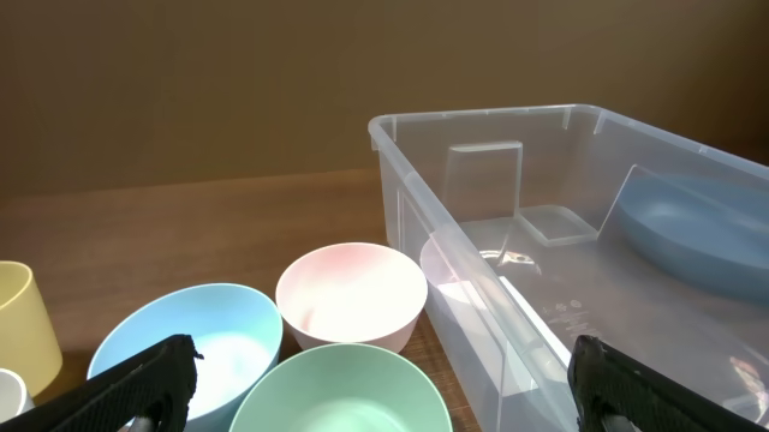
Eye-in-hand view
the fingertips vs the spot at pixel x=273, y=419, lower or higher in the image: higher
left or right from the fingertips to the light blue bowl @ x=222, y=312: left
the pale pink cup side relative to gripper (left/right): left
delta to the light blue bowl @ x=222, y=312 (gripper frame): left: 0.131 meters; down: 0.134 meters; forward: 0.176 meters
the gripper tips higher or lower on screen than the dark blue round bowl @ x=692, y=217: lower
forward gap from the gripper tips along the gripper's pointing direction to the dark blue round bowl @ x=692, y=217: 0.245 meters
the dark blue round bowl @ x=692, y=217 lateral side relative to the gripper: right
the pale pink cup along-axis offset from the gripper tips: 0.220 meters
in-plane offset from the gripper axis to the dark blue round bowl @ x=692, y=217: right: 0.279 meters; down: 0.082 meters
